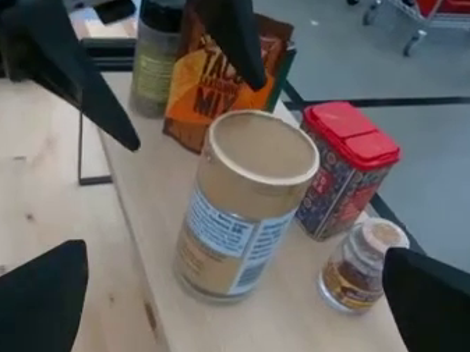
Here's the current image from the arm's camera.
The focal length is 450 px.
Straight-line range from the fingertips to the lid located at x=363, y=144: 22.4 cm.
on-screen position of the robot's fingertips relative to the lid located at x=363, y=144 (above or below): Below.
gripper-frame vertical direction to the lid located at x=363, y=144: Down.
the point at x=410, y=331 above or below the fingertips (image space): Below.
